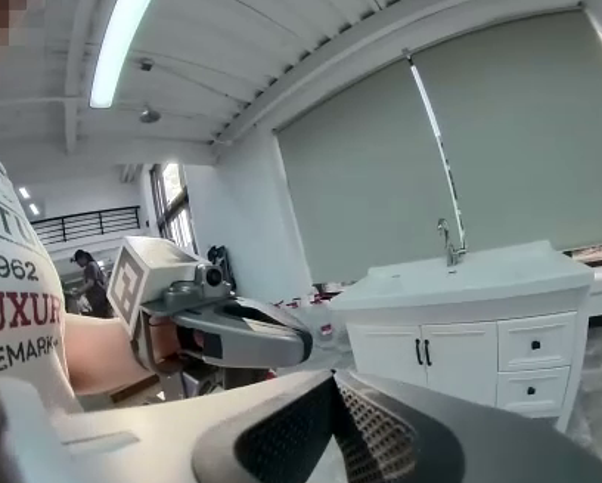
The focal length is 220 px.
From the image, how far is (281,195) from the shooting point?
278.0 centimetres

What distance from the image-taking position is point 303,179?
2.69 m

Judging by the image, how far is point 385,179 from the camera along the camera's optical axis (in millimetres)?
2020

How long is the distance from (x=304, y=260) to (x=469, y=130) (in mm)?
2273

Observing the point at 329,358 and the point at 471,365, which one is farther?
the point at 329,358

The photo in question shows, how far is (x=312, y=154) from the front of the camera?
8.361 ft

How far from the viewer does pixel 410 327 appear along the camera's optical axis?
816 millimetres

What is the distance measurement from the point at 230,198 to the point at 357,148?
6.726 feet

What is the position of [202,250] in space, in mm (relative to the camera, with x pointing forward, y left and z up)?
(4266, 1897, -150)

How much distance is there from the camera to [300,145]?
2644 millimetres

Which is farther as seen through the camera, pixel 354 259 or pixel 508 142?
pixel 354 259

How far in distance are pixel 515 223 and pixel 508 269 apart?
111.6cm

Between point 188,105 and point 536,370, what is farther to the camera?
point 188,105

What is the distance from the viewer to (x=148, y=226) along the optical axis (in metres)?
6.83

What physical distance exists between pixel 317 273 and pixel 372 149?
1.57 metres

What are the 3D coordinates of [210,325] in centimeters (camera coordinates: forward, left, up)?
(16.8, 7.3, -6.5)

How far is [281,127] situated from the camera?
9.147ft

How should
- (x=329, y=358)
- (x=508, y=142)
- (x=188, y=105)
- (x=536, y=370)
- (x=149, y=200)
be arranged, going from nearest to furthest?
(x=536, y=370), (x=508, y=142), (x=329, y=358), (x=188, y=105), (x=149, y=200)

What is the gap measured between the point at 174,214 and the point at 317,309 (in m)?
5.22

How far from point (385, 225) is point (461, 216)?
0.72m

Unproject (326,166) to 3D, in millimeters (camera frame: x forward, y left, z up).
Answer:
(2439, -271, 842)

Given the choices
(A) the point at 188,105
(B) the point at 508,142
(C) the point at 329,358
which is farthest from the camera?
(A) the point at 188,105

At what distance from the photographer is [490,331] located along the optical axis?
603mm
